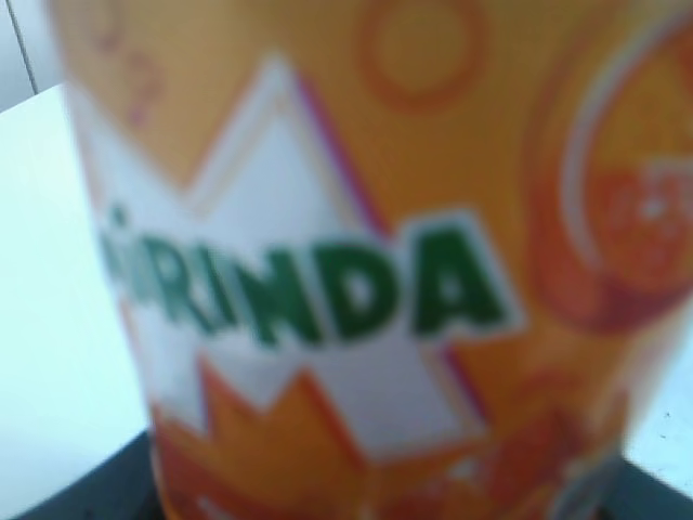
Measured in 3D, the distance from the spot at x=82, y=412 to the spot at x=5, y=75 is 318 millimetres.
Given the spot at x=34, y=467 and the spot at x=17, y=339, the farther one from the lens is the spot at x=17, y=339.
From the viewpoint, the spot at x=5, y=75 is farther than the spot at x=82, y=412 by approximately 204 millimetres.
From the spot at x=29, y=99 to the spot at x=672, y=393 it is 445 millimetres.
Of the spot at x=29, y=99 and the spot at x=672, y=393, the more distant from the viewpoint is the spot at x=29, y=99.
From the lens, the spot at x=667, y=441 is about 192 millimetres away.
